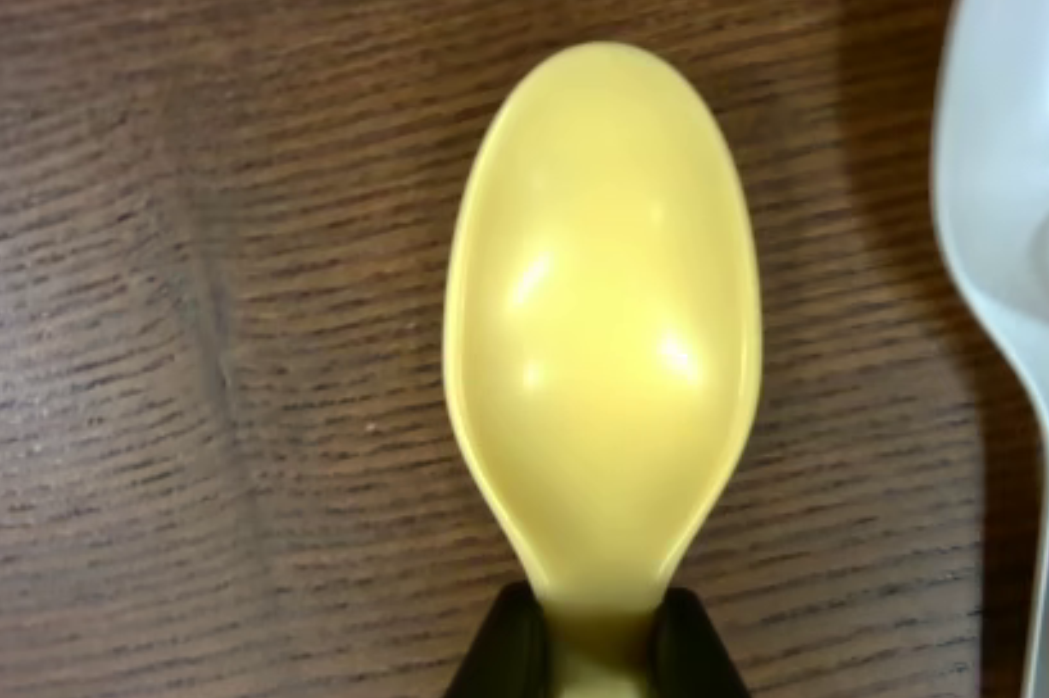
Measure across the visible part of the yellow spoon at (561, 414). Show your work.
Real size: about 3.1 cm
Edge pixels: (450, 414), (752, 414)
Size in pixels = 752 - 450 = 302 px
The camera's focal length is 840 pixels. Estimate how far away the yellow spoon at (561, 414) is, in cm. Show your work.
Depth = focal length * real size / size in pixels = 840 * 3.1 / 302 = 8.6 cm
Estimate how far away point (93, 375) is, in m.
0.10
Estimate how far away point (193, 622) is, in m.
0.10
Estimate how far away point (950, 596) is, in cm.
10.1
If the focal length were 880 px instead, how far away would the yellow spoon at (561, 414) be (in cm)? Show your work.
Depth = focal length * real size / size in pixels = 880 * 3.1 / 302 = 9.0 cm
